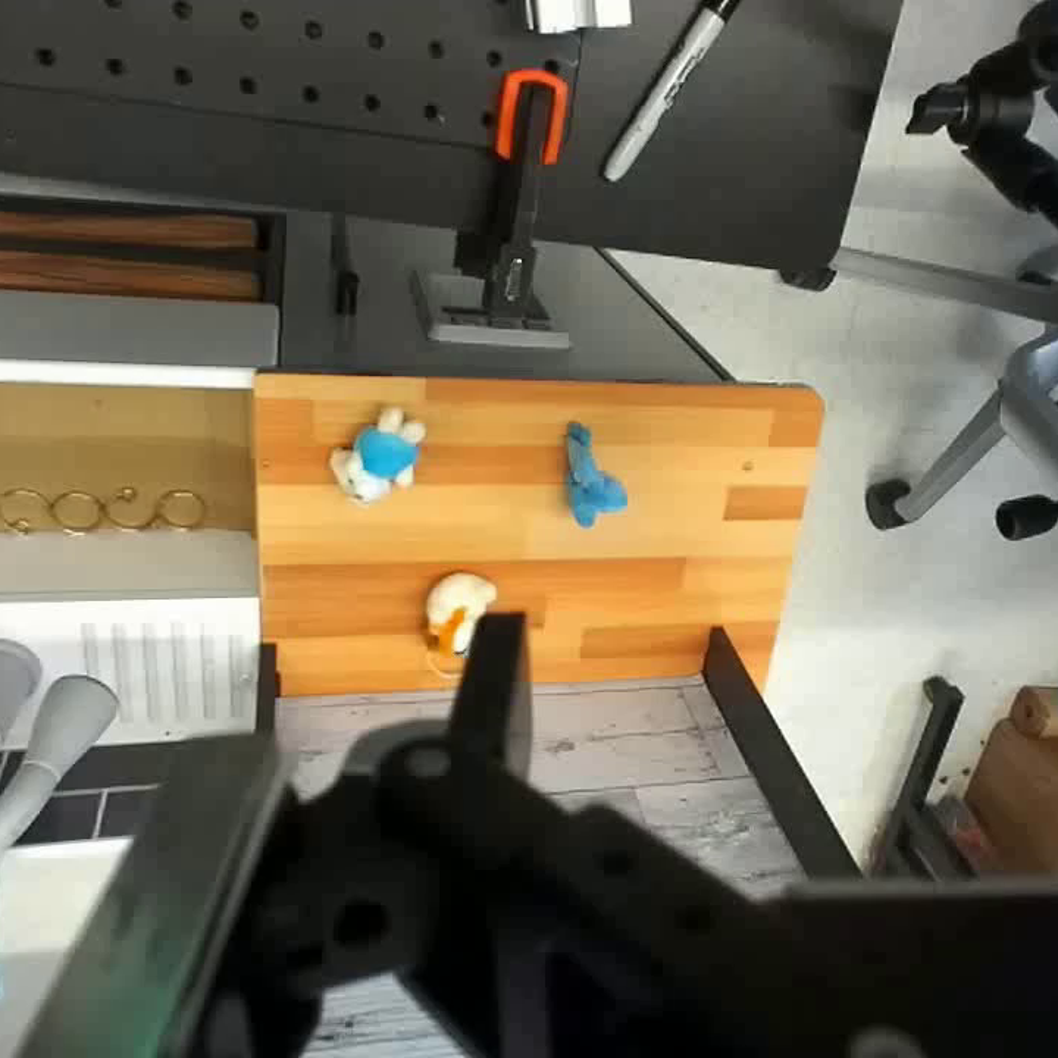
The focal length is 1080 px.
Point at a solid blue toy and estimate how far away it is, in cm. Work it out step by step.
Pixel: (595, 490)
Endpoints: (566, 442), (604, 511)
Apparent span = √((604 − 566)² + (511 − 442)²) = 79 px
True span ≈ 5.7 cm
Depth = focal length × true span / apparent span = 1080 × 5.7 / 79 = 77.9 cm
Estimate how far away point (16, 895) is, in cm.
70.7
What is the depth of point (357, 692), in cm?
80.6
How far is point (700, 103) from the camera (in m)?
0.677
